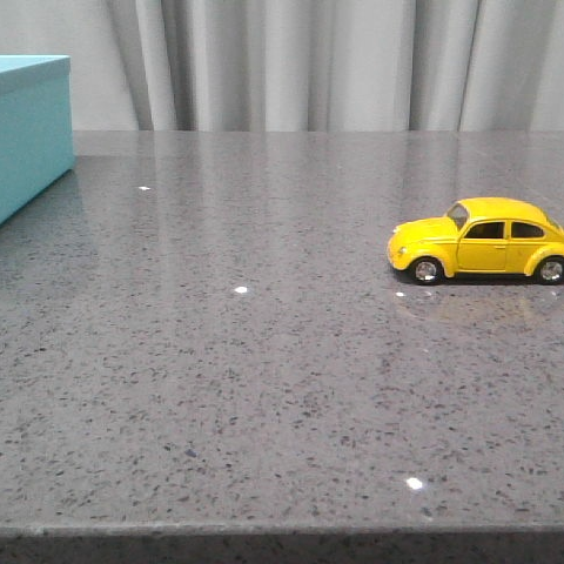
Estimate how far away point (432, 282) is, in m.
0.318
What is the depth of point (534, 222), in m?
0.315
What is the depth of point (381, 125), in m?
0.749
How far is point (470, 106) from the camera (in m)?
0.744
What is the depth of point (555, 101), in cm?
78.7
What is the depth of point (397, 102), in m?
0.737
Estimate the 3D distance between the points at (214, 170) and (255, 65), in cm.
17.0
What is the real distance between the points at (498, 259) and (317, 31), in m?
0.577
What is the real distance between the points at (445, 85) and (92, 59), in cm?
44.2
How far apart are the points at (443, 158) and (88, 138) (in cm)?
46.6
